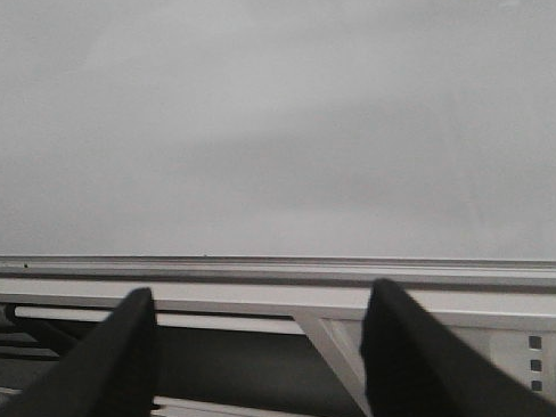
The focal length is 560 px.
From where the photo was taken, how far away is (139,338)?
96mm

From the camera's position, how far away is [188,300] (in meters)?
0.403

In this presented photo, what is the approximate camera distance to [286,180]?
0.890 feet

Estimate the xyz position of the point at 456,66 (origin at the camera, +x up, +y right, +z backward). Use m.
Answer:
(0.051, 0.064, -0.199)

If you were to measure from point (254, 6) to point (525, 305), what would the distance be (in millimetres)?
232

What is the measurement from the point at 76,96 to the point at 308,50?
111 millimetres

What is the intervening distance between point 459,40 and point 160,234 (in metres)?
0.212

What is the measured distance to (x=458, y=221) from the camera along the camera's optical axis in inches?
10.76

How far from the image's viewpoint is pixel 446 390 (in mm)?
76

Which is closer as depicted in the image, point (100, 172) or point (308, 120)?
point (308, 120)

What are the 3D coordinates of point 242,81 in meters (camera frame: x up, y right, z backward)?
(0.051, -0.014, -0.222)

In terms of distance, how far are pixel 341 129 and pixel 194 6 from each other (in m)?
0.079

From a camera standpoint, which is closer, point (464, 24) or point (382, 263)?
point (464, 24)

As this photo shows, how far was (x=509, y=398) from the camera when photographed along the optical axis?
74 millimetres

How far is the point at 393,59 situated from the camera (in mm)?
200

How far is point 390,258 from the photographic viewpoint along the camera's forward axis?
12.23 inches

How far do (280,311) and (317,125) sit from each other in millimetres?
183

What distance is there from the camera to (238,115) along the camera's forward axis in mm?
240

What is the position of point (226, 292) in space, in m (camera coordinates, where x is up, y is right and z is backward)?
(-0.058, -0.036, -0.394)

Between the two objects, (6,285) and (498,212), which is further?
(6,285)

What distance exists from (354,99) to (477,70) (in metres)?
0.046

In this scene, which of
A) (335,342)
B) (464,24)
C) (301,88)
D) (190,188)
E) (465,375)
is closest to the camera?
(465,375)

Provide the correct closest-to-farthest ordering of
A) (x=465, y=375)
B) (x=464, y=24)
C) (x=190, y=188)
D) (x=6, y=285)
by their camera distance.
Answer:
1. (x=465, y=375)
2. (x=464, y=24)
3. (x=190, y=188)
4. (x=6, y=285)
